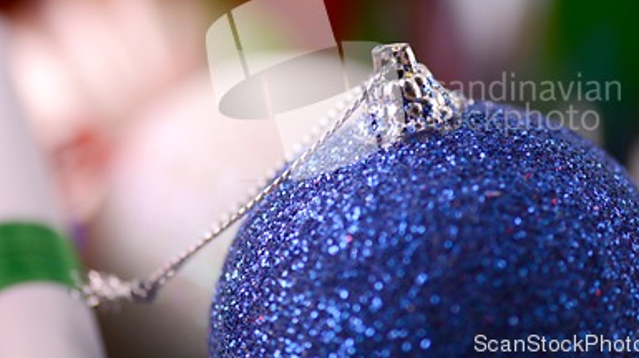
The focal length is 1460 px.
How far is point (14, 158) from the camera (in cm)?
21.8
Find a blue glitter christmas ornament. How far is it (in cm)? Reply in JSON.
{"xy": [455, 251], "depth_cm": 16.8}
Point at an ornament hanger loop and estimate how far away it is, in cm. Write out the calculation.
Location: (387, 116)
Opposite edges: (92, 305), (434, 77)
Span in pixels = √((434 - 92)² + (305 - 77)²) = 411 px
Real span ≈ 5.2 cm
Depth = focal length × real span / span in pixels = 1460 × 5.2 / 411 = 18.5 cm
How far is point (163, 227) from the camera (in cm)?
24.0
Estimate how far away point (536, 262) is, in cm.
16.8
